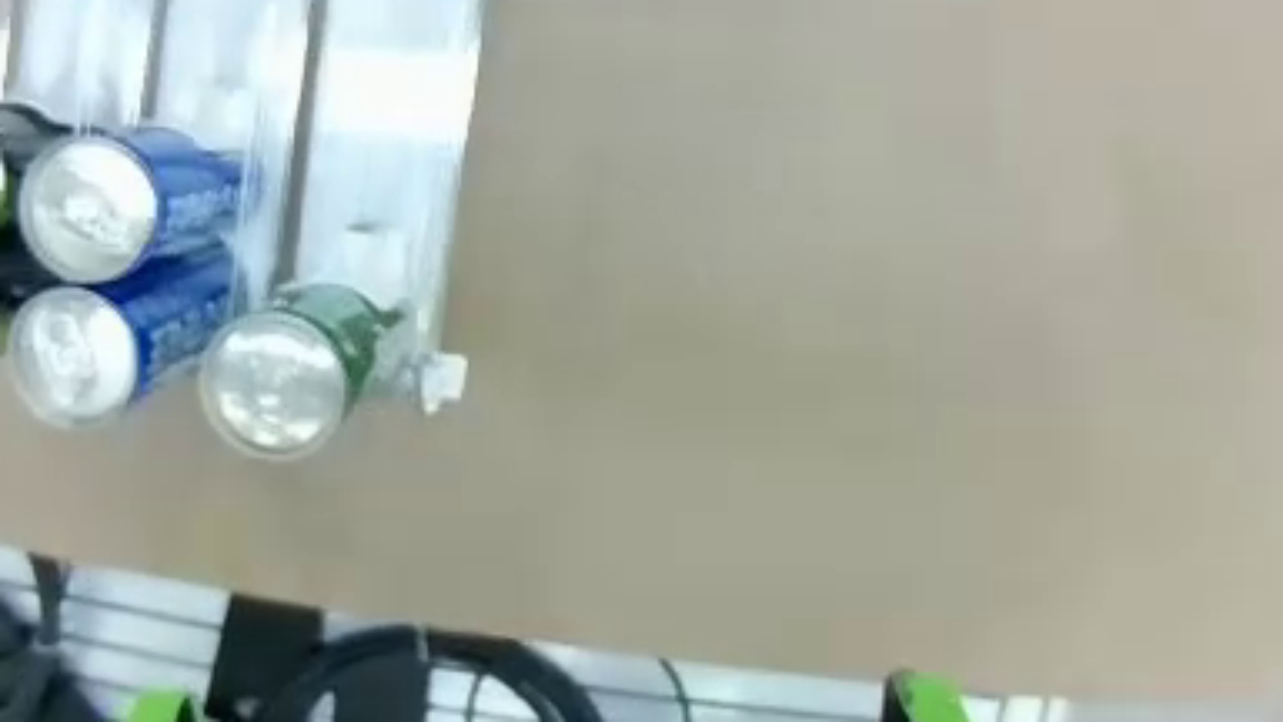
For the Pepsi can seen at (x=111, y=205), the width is 46 millimetres.
